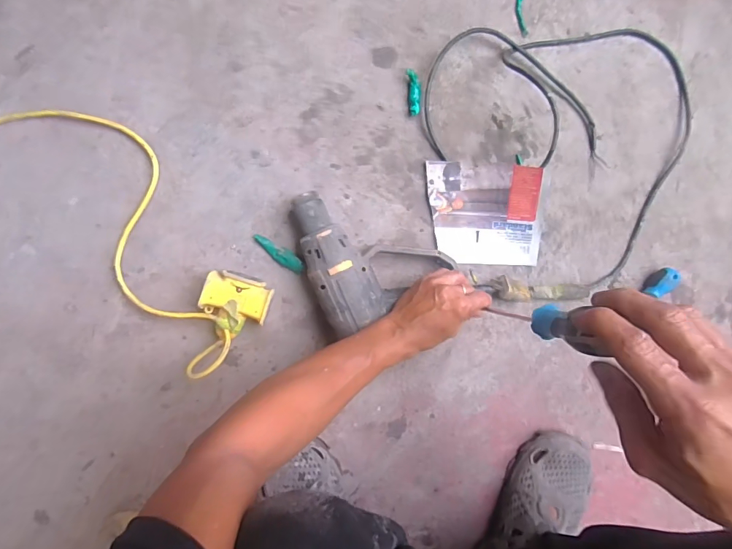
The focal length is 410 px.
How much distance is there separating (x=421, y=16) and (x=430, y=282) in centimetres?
36.7

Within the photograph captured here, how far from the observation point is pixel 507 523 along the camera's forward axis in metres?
0.561

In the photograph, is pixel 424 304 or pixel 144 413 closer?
pixel 424 304

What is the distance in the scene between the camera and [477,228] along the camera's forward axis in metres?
0.582

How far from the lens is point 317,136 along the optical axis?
54.7cm

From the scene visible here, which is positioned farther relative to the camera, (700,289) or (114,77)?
(700,289)

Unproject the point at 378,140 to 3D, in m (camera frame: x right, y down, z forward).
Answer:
(0.018, -0.186, 0.559)

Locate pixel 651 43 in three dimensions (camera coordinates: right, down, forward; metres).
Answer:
(0.421, -0.341, 0.581)

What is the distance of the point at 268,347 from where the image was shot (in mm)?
558

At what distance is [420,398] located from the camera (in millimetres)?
580

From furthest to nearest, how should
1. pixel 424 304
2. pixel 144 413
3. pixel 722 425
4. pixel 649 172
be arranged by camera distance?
1. pixel 649 172
2. pixel 144 413
3. pixel 424 304
4. pixel 722 425

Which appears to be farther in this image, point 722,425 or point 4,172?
point 4,172

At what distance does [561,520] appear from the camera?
0.545 meters

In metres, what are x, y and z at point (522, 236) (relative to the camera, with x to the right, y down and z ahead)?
(0.226, -0.055, 0.576)

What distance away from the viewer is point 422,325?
0.470 m

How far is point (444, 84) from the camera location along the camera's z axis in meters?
0.552

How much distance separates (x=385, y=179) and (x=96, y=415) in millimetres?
486

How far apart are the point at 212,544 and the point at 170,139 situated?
1.503ft

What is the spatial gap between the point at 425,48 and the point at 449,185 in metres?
0.190

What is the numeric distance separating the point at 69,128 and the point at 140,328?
262mm

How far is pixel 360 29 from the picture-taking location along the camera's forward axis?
1.767 feet

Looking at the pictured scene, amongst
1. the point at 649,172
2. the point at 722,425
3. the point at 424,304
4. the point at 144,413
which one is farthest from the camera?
the point at 649,172

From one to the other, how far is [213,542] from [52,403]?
1.401 ft
